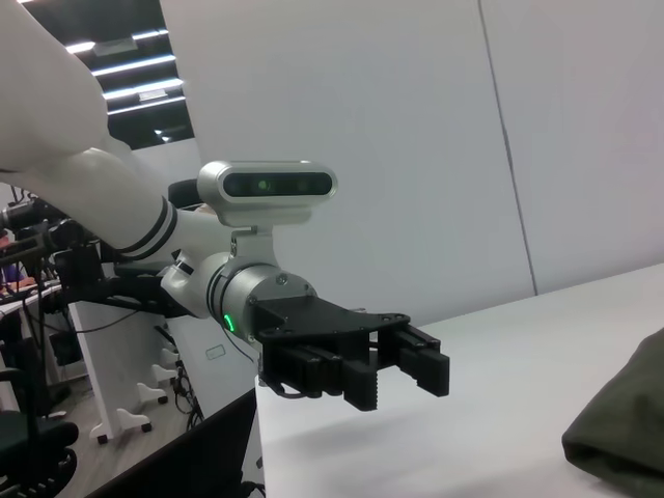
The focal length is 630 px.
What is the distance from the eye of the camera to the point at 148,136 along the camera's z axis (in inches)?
209.19

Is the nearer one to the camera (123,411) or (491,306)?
(491,306)

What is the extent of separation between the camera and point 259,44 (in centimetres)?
83.5

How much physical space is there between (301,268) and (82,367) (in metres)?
4.413

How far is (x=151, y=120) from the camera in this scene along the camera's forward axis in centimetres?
530.5

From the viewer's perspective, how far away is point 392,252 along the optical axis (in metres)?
0.878

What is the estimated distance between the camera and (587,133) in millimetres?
895

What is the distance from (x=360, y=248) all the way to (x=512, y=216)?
220 mm

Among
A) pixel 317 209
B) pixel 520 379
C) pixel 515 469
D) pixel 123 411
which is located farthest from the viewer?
pixel 123 411

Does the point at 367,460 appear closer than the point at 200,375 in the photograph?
Yes

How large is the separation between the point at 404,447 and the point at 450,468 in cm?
6.2

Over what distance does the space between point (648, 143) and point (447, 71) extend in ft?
1.019

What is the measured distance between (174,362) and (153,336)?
0.248 m

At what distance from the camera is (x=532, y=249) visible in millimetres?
900

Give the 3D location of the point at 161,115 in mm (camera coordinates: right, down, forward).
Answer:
(-1488, -1133, 5306)

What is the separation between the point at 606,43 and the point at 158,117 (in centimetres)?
487.5

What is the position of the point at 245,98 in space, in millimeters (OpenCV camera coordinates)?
(-124, -203, 840)

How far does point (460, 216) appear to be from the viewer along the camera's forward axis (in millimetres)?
884

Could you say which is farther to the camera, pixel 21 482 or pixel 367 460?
pixel 21 482

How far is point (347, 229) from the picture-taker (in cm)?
87.0

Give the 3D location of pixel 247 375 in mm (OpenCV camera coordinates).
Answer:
(-251, 342, 1731)

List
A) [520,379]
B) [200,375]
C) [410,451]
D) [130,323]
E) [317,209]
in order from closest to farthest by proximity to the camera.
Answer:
[410,451] → [520,379] → [317,209] → [200,375] → [130,323]

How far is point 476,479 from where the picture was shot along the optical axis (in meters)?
0.433
